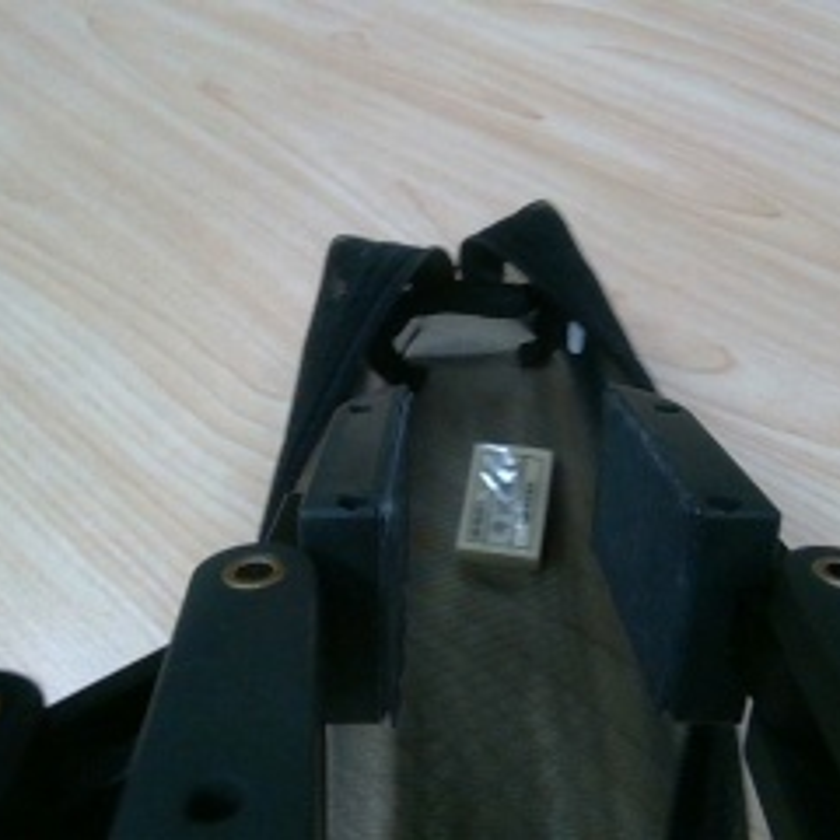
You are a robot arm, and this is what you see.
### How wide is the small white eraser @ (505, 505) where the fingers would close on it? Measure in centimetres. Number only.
2.1

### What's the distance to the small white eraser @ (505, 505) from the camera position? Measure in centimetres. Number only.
20.9

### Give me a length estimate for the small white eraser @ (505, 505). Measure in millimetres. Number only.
33

